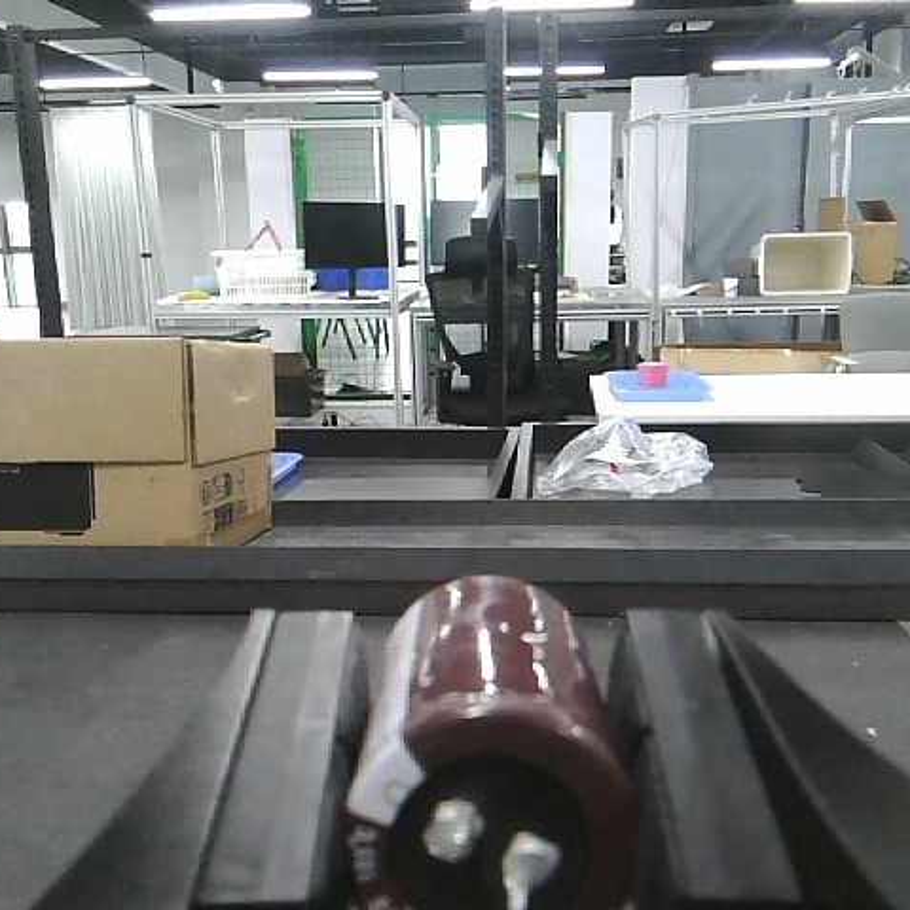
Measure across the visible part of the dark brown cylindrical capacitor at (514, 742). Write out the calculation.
True size ≈ 2.4 cm
Edges: (364, 742), (615, 742)
Apparent size = 615 - 364 = 251 px
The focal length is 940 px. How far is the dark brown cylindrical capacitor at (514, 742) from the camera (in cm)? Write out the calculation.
Depth = focal length × true size / apparent size = 940 × 2.4 / 251 = 9.0 cm
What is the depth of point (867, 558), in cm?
89.9
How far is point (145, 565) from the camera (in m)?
0.970
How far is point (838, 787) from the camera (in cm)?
7.6
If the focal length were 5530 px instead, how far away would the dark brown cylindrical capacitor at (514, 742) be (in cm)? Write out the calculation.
Depth = focal length × true size / apparent size = 5530 × 2.4 / 251 = 52.9 cm
